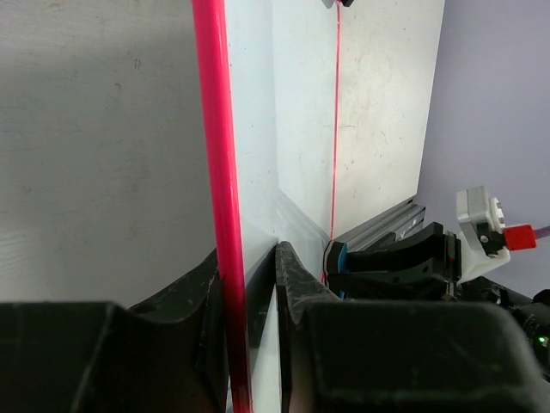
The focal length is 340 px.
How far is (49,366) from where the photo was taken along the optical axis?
1.19 inches

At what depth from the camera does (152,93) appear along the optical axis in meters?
0.226

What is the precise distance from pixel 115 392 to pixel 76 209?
0.204 metres

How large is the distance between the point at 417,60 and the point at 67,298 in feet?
2.061

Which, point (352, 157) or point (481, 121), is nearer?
point (352, 157)

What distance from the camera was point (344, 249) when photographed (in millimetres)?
386

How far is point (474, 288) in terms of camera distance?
319 millimetres

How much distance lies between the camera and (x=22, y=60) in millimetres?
170

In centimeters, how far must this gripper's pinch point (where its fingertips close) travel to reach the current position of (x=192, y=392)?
9.5

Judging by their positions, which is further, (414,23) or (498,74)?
(498,74)

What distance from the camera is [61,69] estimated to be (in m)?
0.183

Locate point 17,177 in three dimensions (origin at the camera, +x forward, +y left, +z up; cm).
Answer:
(17.8, 13.4, 1.7)

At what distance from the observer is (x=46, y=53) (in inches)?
6.94

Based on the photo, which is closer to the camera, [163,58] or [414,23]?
[163,58]

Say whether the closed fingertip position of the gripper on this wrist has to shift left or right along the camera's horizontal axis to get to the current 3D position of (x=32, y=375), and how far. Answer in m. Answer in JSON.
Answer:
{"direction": "left", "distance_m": 0.016}

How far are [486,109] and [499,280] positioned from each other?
1.221 ft

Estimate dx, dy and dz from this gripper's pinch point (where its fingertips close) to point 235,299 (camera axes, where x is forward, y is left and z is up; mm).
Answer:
(-65, 3, -6)

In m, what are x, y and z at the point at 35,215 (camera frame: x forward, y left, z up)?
(0.188, 0.131, -0.003)

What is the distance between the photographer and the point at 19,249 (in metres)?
0.185

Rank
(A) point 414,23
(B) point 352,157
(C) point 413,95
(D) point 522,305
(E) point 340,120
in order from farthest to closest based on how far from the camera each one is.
(C) point 413,95, (A) point 414,23, (B) point 352,157, (E) point 340,120, (D) point 522,305

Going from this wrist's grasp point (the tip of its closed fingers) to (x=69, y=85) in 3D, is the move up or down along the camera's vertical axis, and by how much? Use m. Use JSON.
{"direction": "up", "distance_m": 0.086}

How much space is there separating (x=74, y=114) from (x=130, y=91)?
3.8 centimetres

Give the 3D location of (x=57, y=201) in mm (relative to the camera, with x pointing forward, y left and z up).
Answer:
(195, 123, 5)

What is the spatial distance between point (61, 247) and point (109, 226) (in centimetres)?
3.1

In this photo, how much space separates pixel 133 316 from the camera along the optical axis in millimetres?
33

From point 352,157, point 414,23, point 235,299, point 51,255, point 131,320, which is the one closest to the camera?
point 131,320

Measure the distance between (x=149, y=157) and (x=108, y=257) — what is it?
7.4 cm
